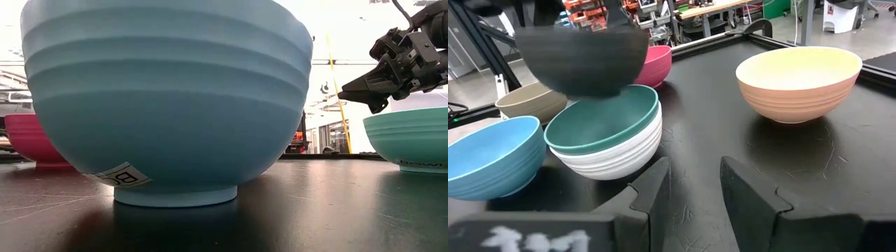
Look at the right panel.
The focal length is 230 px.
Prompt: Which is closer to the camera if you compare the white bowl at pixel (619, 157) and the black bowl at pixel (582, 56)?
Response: The black bowl

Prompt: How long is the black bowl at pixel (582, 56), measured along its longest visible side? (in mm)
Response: 115 mm

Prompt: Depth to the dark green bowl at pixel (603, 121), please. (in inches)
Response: 14.2 in

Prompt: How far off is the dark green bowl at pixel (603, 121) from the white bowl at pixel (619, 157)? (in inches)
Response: 5.1 in

